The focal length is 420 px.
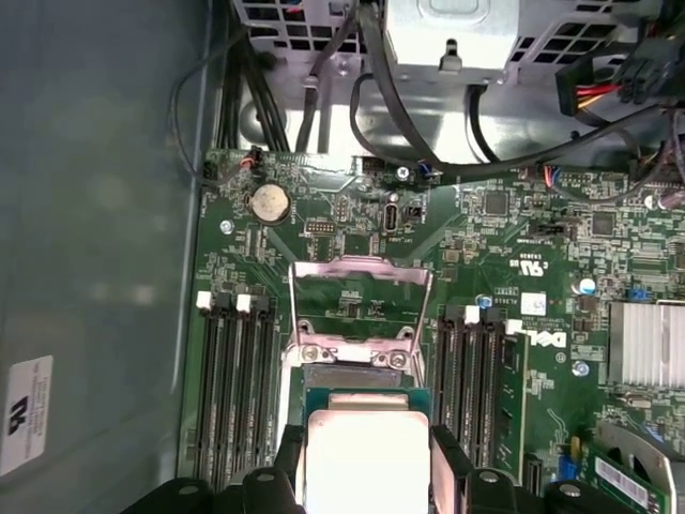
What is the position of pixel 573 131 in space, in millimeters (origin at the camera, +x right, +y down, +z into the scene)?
(134, -76, 245)

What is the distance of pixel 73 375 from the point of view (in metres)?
0.139

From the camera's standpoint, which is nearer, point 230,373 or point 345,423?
point 345,423

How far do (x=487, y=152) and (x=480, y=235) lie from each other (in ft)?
0.155

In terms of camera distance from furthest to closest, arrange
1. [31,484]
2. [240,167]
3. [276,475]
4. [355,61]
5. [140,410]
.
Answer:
[355,61] > [240,167] > [140,410] > [31,484] > [276,475]

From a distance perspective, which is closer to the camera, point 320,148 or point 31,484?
point 31,484

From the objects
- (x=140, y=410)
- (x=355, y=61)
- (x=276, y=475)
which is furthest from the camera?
(x=355, y=61)

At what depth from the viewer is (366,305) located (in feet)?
0.751

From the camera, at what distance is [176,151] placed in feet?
0.676

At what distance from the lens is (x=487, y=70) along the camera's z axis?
0.503ft

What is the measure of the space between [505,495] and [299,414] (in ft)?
0.485

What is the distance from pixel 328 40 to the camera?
23.4 cm

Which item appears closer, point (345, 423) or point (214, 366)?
point (345, 423)

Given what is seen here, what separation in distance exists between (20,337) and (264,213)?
13.1 cm

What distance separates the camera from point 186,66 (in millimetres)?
210

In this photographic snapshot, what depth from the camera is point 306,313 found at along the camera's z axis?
229 millimetres

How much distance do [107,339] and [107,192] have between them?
0.181ft

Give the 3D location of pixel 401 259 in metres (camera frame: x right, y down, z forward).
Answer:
(0.032, -0.001, 0.230)

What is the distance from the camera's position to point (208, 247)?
23.4 cm

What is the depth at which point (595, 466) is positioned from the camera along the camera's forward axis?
193mm

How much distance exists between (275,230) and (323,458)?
127mm

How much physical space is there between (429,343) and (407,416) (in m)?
0.085

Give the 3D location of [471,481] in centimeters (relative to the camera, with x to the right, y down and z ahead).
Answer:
(3.0, 5.2, 10.0)
